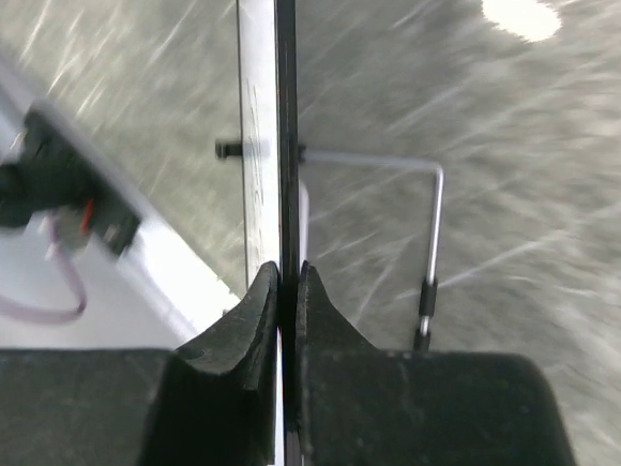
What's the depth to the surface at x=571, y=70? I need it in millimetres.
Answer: approximately 219 mm
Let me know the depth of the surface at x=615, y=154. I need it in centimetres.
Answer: approximately 21.9 cm
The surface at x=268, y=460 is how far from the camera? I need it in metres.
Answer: approximately 0.082 m
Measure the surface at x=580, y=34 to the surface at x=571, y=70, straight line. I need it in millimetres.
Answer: approximately 17 mm
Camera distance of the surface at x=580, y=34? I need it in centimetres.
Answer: approximately 21.3 cm
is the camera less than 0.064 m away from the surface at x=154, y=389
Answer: yep
